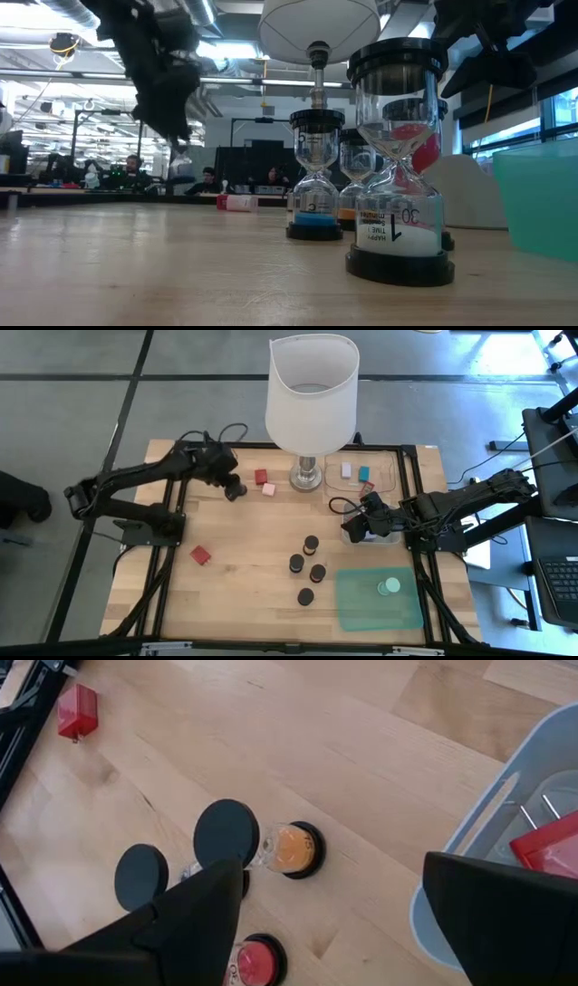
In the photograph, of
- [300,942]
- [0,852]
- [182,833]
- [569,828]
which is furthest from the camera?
[0,852]

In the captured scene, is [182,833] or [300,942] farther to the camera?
[182,833]

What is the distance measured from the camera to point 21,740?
1.863 ft

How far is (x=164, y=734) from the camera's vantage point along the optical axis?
0.427 meters

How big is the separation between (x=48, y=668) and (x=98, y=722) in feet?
0.471

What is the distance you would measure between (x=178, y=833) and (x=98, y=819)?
13.8cm

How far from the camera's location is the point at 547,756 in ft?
0.648

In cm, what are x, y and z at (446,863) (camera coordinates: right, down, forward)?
(4.0, 1.0, 9.5)

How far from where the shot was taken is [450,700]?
0.880 feet

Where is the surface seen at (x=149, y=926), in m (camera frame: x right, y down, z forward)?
(-0.023, 0.017, 0.065)

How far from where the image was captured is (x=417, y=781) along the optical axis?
27.3cm

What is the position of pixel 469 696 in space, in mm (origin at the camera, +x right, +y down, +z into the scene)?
(128, -90, 262)

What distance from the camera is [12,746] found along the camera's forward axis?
0.573 m

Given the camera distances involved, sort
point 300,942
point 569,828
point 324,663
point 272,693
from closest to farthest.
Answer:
1. point 569,828
2. point 300,942
3. point 324,663
4. point 272,693

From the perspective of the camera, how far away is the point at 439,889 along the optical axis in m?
0.098

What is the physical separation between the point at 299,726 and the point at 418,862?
0.155 meters

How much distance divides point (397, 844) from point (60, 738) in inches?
19.62

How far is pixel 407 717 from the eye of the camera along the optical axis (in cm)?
28.4

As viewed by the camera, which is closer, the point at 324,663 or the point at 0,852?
the point at 324,663

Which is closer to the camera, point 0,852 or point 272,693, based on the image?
point 272,693

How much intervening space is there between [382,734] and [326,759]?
0.163 ft

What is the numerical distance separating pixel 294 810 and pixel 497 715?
166 millimetres

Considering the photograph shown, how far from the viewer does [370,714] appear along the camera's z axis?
0.300m
